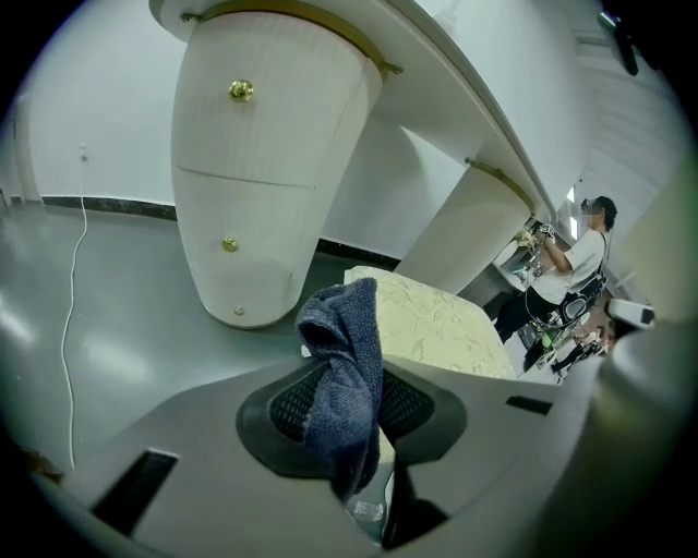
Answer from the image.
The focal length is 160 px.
Next: the cloth at pixel (343, 381) or the white pedestal at pixel (262, 165), which is closer to the camera? The cloth
How far off is the white pedestal at pixel (262, 165) from the cloth at pixel (343, 381)? 25.8 cm
From the camera's point of view, is the spot at pixel (276, 315) or the spot at pixel (356, 249) farther away? The spot at pixel (356, 249)
How far into the scene is the spot at pixel (301, 400), counting from the camera? 6.9 cm
Guess how far the spot at pixel (369, 195) is from the lens. 76.5 cm
How far apart are the spot at pixel (369, 195) and the spot at pixel (208, 346) in real space, point to point? 90.1 cm
Can you tell how far the spot at pixel (208, 346) is from the camera? 40.4 cm
